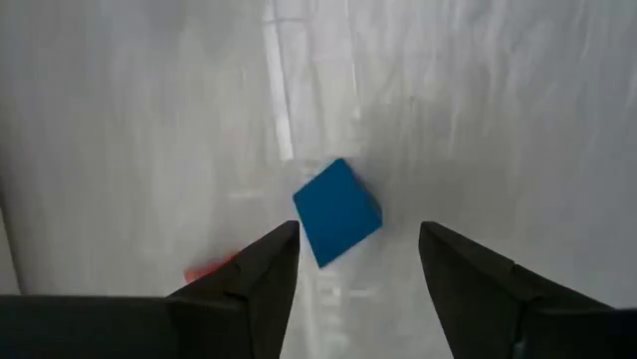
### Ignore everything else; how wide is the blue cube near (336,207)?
Approximately 3.1 cm.

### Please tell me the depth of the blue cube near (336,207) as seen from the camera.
About 13.8 cm.

